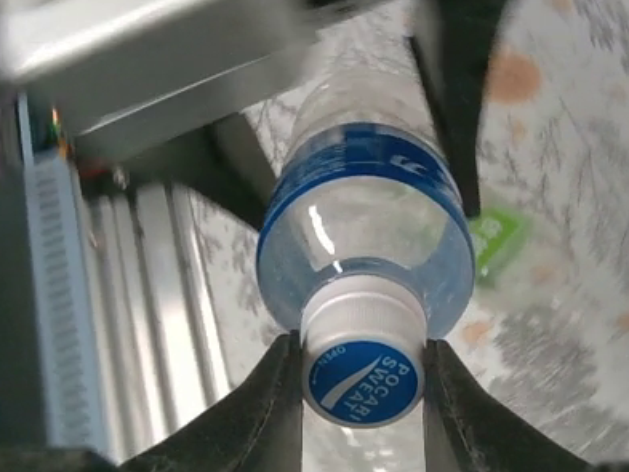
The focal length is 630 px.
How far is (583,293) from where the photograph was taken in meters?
0.39

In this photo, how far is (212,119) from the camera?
0.11m

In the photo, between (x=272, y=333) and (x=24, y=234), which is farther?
(x=24, y=234)

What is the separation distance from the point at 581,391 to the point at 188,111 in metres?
0.34

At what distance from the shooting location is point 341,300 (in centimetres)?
14.4

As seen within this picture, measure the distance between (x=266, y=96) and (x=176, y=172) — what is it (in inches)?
3.42

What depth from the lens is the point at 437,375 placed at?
4.61 inches

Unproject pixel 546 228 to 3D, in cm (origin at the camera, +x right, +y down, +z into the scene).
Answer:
(15.6, -0.5, 41.0)

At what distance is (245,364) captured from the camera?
1.397 ft

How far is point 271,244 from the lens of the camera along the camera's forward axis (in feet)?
0.58

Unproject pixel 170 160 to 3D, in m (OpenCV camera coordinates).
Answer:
(-0.040, -0.021, 0.181)

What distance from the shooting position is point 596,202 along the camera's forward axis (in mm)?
409

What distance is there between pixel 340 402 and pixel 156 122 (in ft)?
0.18

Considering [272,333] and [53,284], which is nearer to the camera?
[272,333]

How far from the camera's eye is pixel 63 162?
52.9 cm

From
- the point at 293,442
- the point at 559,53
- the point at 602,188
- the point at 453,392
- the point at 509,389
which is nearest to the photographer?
the point at 293,442

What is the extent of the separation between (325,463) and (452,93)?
0.13 metres

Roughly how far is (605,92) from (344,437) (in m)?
0.43

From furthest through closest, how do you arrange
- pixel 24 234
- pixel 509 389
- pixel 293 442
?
pixel 24 234
pixel 509 389
pixel 293 442

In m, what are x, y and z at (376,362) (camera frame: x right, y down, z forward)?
(0.012, 0.025, 0.123)

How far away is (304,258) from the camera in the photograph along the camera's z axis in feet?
0.56

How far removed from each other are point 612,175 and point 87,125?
1.282 ft

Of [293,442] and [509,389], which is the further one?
[509,389]
